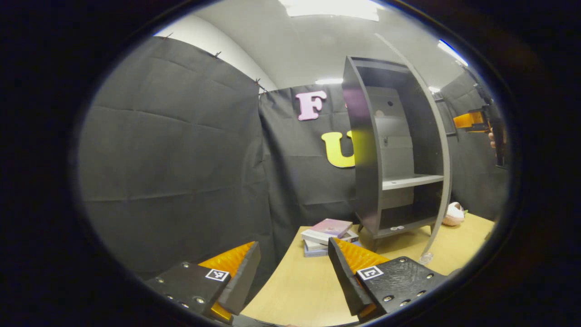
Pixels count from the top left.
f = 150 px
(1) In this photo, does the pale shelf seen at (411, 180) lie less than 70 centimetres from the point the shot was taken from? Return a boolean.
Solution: true
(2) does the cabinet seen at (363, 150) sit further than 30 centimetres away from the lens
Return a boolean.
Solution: true
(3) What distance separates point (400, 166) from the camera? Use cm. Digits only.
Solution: 63.6
